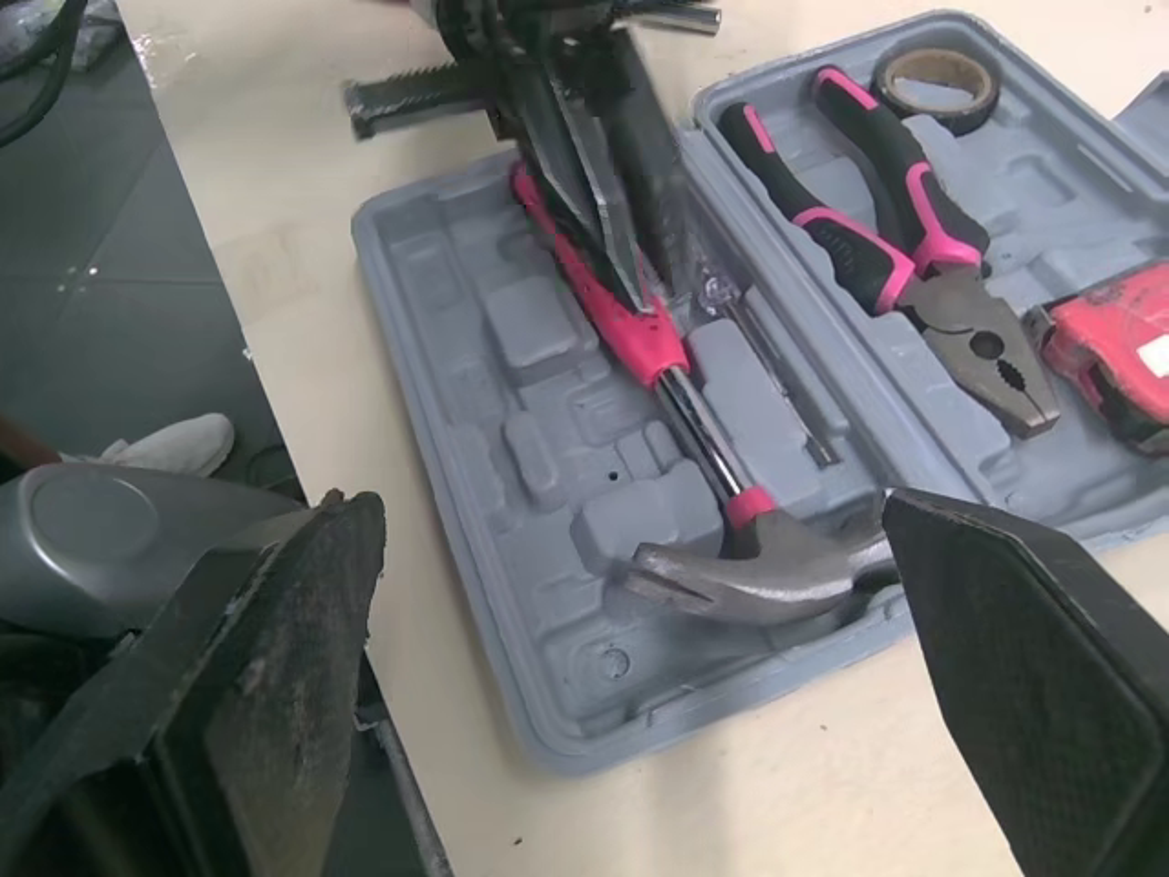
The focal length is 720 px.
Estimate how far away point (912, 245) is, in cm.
22.9
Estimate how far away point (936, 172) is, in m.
0.24
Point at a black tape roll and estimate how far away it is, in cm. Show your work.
Location: (952, 68)
Opposite edges: (877, 67), (996, 105)
Size in pixels = sqrt((996 - 877)^2 + (105 - 67)^2) = 125 px
Real size ≈ 4.5 cm
Depth = focal length * real size / size in pixels = 720 * 4.5 / 125 = 25.9 cm
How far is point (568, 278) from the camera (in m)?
0.23
